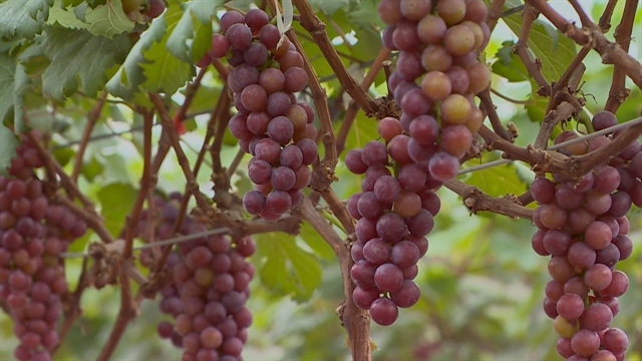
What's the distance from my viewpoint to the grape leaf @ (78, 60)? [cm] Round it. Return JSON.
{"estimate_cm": 114}

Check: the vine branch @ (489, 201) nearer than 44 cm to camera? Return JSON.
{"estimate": false}

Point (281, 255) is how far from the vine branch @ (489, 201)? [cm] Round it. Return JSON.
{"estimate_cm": 58}

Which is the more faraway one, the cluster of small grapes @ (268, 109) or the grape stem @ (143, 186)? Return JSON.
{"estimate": "grape stem"}

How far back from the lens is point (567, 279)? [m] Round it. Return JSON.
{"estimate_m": 0.96}

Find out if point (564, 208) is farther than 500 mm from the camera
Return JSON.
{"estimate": true}

